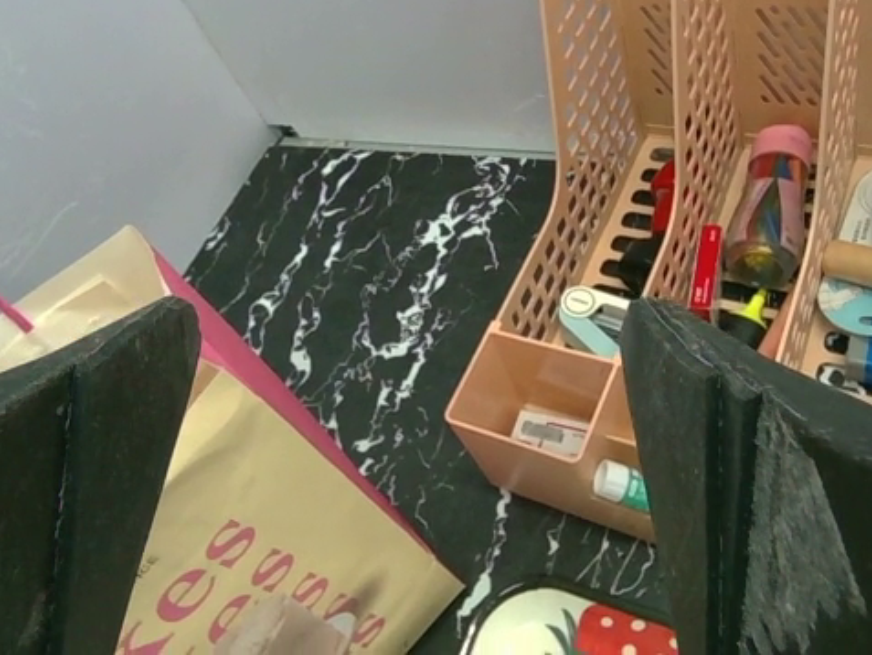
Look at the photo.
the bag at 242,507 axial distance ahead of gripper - 1.1 inches
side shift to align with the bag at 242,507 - 2.8 inches to the left
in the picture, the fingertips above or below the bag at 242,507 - above
